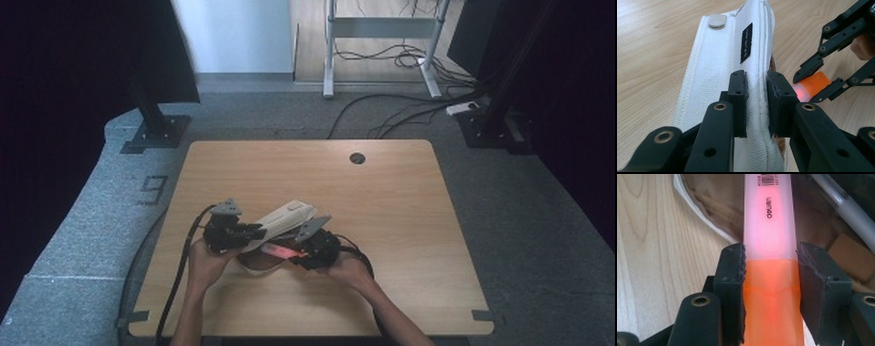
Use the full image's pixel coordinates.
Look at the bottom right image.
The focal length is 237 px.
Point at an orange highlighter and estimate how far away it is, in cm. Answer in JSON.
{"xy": [769, 227], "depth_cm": 9.7}
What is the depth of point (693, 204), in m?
0.15
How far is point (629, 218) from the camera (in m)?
0.17
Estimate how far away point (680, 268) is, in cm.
15.1
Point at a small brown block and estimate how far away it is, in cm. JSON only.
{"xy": [851, 258], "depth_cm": 13.4}
